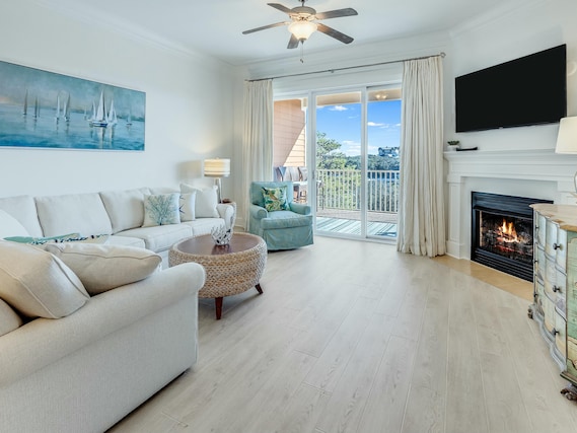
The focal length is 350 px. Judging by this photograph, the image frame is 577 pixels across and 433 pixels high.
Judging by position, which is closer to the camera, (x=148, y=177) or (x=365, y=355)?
(x=365, y=355)

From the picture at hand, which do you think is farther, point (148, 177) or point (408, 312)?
point (148, 177)

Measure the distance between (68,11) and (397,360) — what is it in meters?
4.39

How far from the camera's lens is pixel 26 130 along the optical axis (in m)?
3.32

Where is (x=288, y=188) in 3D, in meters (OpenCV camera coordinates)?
(0.00, -0.43, 5.29)

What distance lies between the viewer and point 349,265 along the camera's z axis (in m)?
4.10

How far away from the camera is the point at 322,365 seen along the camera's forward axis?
2.05m

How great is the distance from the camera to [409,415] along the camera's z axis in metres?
1.63

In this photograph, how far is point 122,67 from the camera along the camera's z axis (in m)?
4.19

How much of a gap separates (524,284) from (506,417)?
2.24 metres

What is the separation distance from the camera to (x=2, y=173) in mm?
3197

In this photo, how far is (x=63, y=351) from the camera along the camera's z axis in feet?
4.22

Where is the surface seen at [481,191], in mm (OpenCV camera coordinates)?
(2284, -300, 4105)

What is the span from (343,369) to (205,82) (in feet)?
15.9

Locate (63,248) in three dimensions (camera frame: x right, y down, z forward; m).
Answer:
(-0.97, 0.14, 1.51)

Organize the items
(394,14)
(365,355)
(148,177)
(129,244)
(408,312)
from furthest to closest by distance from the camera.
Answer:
(148,177) > (394,14) > (129,244) > (408,312) > (365,355)

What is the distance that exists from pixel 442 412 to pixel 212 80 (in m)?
5.41

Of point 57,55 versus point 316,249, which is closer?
point 57,55

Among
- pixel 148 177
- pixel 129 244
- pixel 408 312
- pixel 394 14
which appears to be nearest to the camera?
pixel 408 312

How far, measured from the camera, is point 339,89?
5320 millimetres

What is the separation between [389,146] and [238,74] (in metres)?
2.89

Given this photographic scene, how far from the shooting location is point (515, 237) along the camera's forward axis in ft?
12.4

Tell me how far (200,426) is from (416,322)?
5.57 ft
